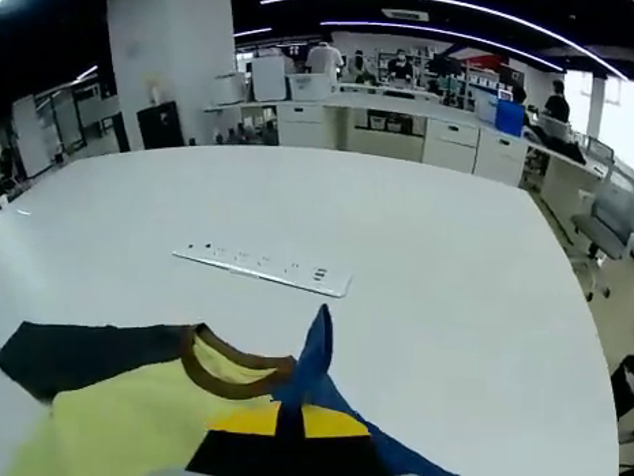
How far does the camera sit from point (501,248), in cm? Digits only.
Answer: 47.4
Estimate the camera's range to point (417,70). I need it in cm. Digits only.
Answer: 452.6
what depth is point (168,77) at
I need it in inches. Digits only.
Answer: 78.2
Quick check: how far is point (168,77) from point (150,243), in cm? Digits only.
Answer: 229.0
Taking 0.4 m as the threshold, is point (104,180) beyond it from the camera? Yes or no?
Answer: Yes
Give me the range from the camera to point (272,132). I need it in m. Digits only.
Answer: 2.495
